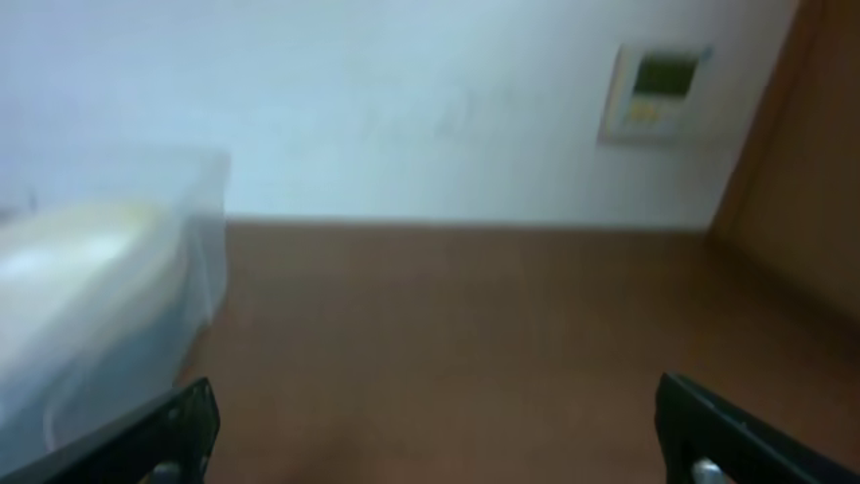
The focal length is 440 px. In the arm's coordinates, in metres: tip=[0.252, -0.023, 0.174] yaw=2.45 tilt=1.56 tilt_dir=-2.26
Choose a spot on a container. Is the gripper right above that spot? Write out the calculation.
Container: at (114, 264)
Going straight down, the gripper lands: below the image
Gap right in the image ≈ -0.167 m
Gap up in the image ≈ 0.133 m
Image right, in the arm's axes = (cos(yaw), sin(yaw)) = (cos(2.45), sin(2.45)) = (-0.770, 0.638)
Image up, in the arm's axes = (-sin(yaw), cos(yaw)) = (-0.638, -0.770)
Move = gap right × image right + gap up × image up = -0.167 × (-0.770, 0.638) + 0.133 × (-0.638, -0.770) = (0.044, -0.209) m
Target = tip + move = (0.252, -0.023) + (0.044, -0.209) = (0.296, -0.232) m
Distance to move = √(0.044² + (-0.209)²) = 0.214 m
Lined up (within 0.02 m)? 0.214 ≥ 0.02, so no
